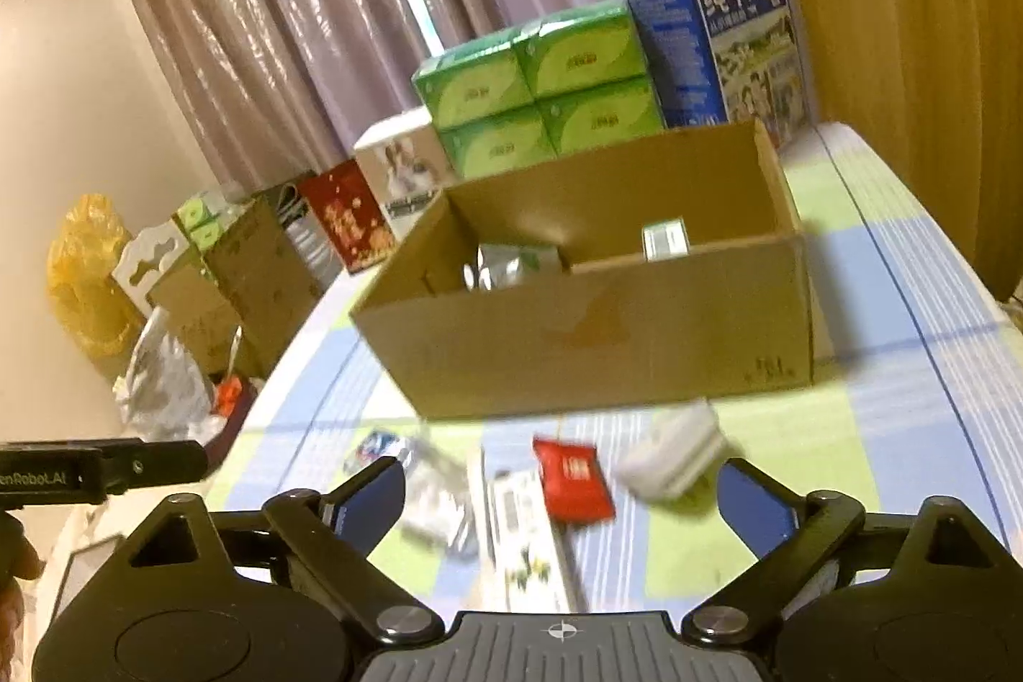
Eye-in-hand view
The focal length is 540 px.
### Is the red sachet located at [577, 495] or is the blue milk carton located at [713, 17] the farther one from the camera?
The blue milk carton

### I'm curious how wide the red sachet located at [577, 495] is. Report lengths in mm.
40 mm

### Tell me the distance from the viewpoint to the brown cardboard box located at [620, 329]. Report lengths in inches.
13.9 in

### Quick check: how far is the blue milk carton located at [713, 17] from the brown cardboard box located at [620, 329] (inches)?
15.0 in

